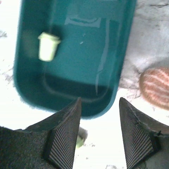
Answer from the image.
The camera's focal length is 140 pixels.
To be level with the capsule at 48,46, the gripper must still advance 12.3 cm.
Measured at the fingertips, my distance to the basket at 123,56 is 7.8 cm.
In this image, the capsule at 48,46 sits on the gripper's left.
